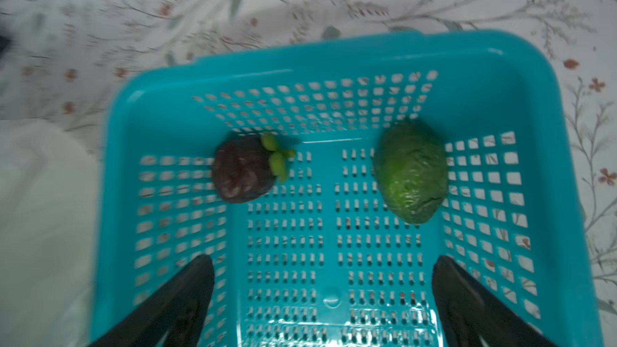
Q: Which direction, left or right from the camera's perspective, does the green fruit at [411, 174] travel if someone pushes it directly away from the dark fruit at [243, 169]?
A: right
Q: In the camera's view, would moving the gripper a little to the left bring it sideways nearer to the green fruit at [411, 174]?
A: no
